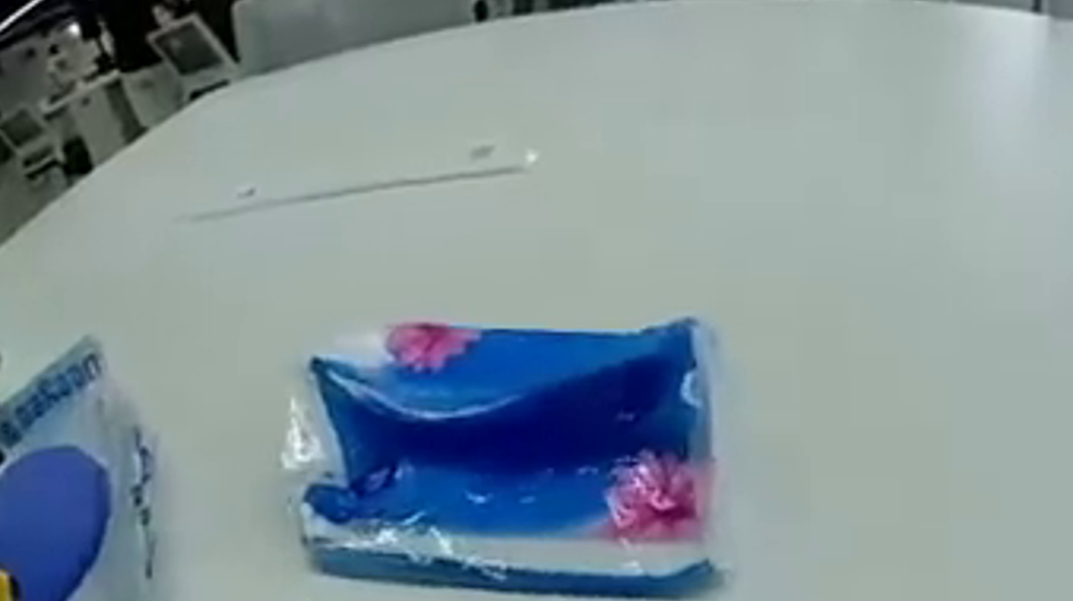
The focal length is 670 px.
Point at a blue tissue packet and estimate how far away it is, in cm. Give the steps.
Pixel: (466, 457)
Edge pixels: (289, 463), (710, 458)
Size in pixels = sqrt((710 - 289)**2 + (463 - 458)**2) = 421 px
True size ~ 13.3 cm
Depth = focal length * true size / size in pixels = 670 * 13.3 / 421 = 21.2 cm
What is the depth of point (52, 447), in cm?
27.6
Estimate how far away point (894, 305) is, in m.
0.231
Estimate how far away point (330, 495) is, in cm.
21.2
